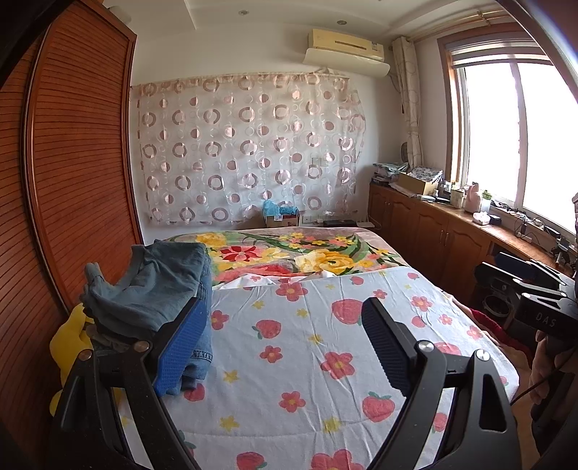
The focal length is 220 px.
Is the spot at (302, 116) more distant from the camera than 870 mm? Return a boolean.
True
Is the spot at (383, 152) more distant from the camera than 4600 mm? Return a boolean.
False
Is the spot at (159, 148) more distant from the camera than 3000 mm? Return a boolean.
False
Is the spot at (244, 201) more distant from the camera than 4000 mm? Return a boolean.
False
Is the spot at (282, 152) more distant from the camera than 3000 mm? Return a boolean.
False
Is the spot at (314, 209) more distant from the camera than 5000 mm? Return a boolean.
False
